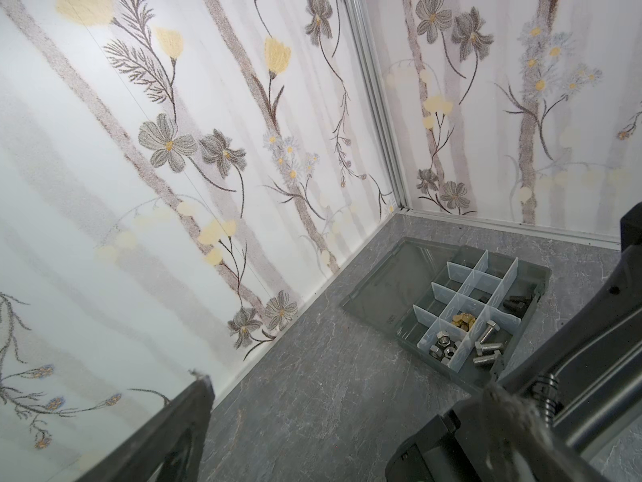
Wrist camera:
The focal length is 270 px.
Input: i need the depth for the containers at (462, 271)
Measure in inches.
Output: That's 23.4 inches.
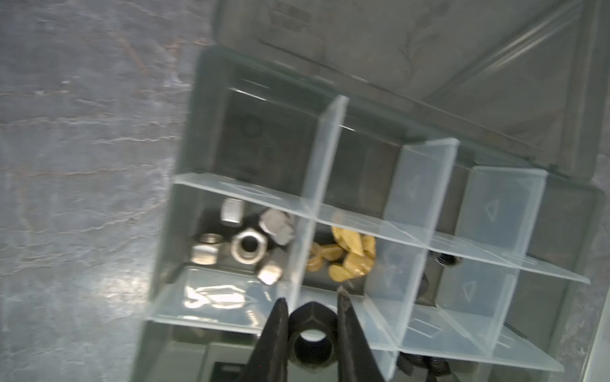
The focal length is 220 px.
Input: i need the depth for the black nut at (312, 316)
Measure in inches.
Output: That's 3.4 inches.
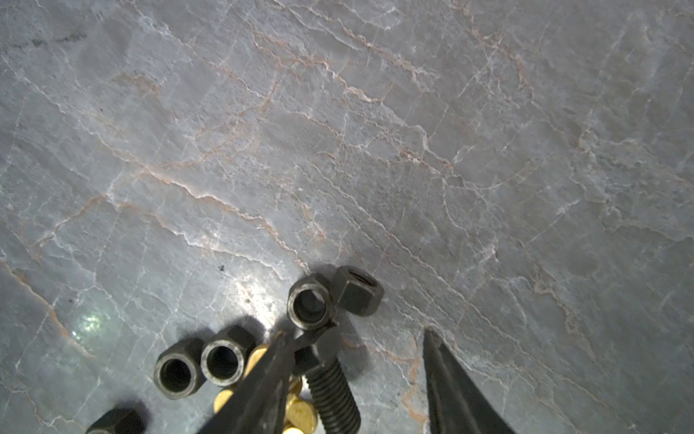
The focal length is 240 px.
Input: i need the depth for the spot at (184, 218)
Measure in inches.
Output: That's 4.8 inches.
